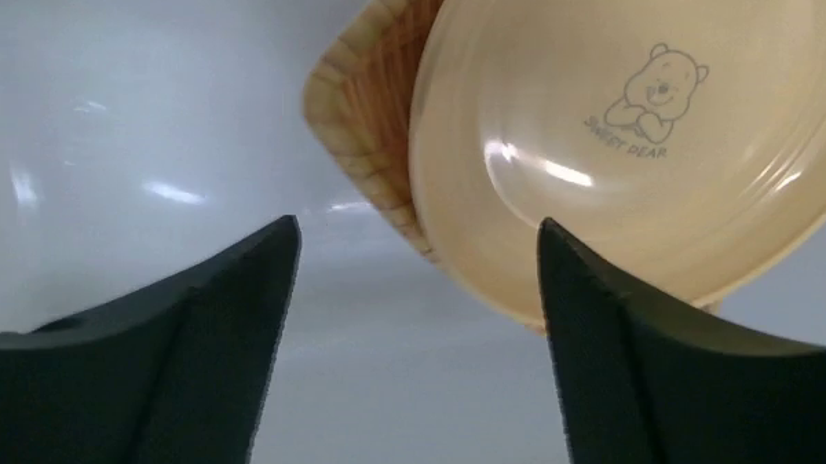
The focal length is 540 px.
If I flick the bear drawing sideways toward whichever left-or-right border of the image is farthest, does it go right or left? left
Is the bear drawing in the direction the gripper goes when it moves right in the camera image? yes
